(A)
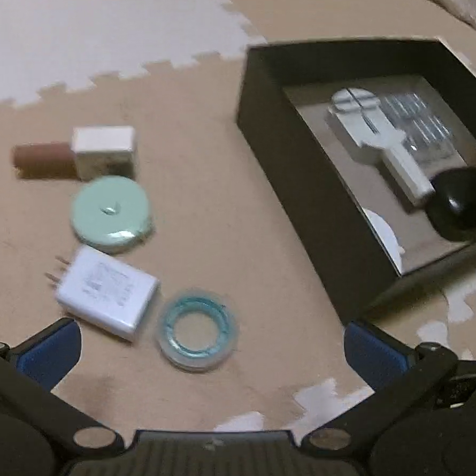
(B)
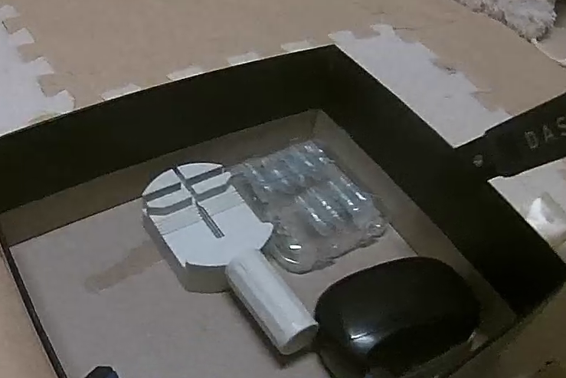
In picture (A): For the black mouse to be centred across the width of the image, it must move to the left.
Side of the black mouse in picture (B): right.
